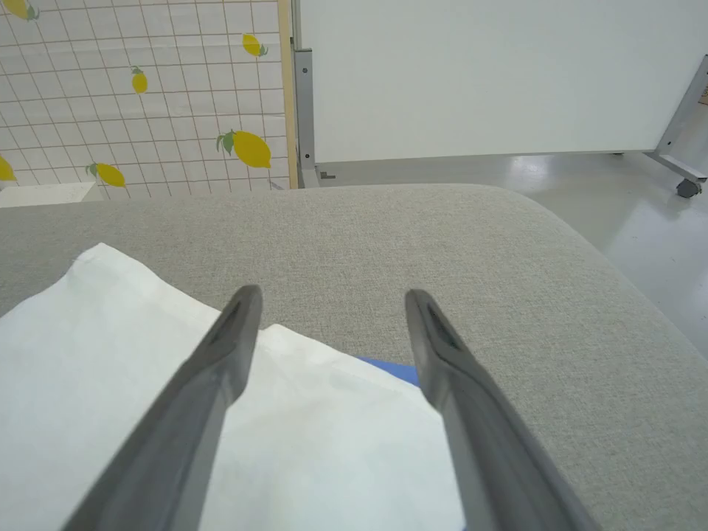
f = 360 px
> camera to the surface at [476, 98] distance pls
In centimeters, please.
100
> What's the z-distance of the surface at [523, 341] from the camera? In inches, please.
10
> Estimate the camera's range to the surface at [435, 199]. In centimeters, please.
39
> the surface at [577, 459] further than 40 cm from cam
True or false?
False.
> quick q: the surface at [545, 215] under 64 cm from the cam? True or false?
True.
